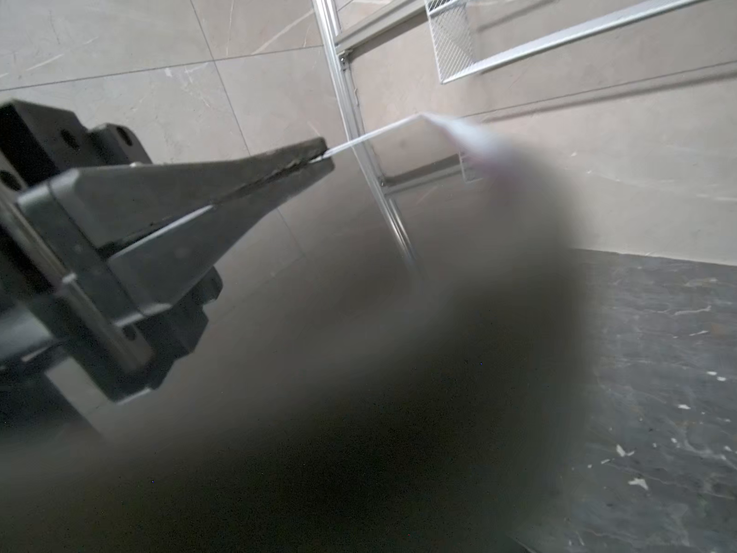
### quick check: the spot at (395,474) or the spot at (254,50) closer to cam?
the spot at (395,474)

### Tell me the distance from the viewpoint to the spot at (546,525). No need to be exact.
about 0.23 m

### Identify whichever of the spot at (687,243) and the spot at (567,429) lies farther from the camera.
the spot at (687,243)

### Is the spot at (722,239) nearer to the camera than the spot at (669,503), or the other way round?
the spot at (669,503)

